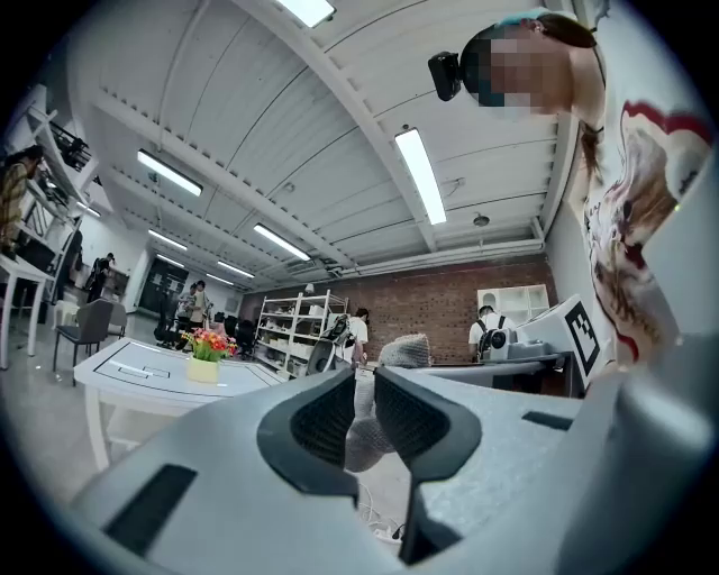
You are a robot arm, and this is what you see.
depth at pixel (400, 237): 10.0 feet
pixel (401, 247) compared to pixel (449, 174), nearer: pixel (449, 174)
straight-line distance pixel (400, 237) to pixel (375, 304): 4.9 feet
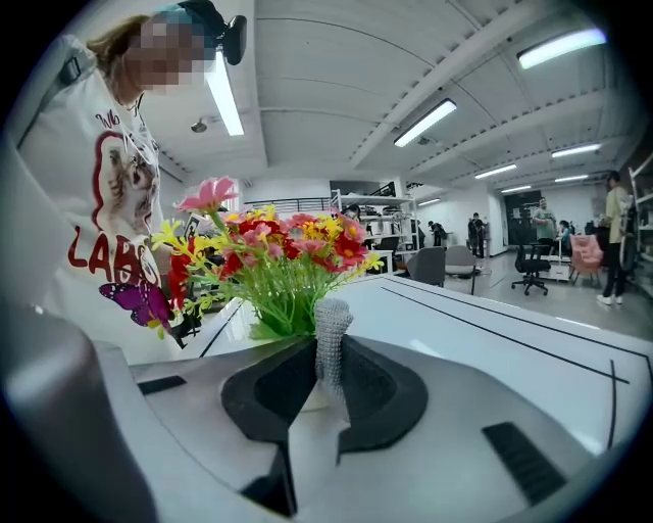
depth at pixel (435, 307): 0.9 feet
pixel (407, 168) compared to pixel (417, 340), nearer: pixel (417, 340)
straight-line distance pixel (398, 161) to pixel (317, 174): 7.1 feet
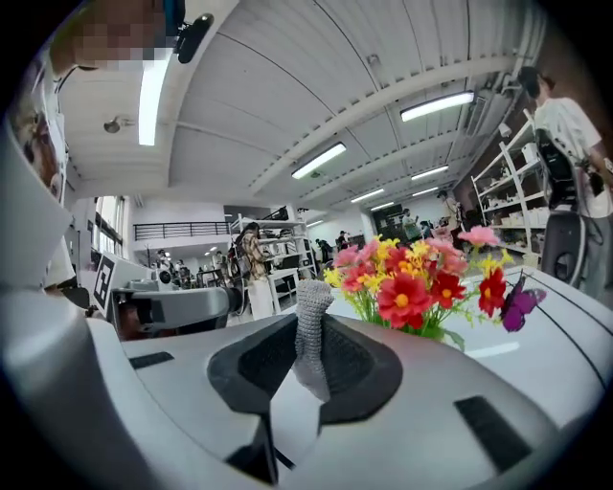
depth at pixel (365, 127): 7.1 feet
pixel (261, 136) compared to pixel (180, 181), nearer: pixel (261, 136)
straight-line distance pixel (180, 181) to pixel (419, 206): 24.7 feet
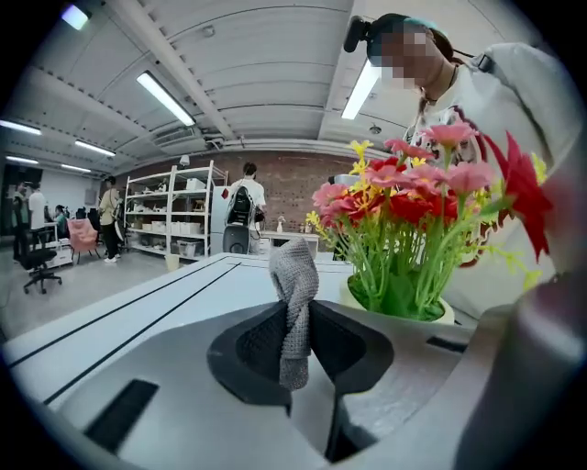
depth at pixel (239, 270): 1.2 feet
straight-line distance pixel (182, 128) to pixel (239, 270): 11.5 feet
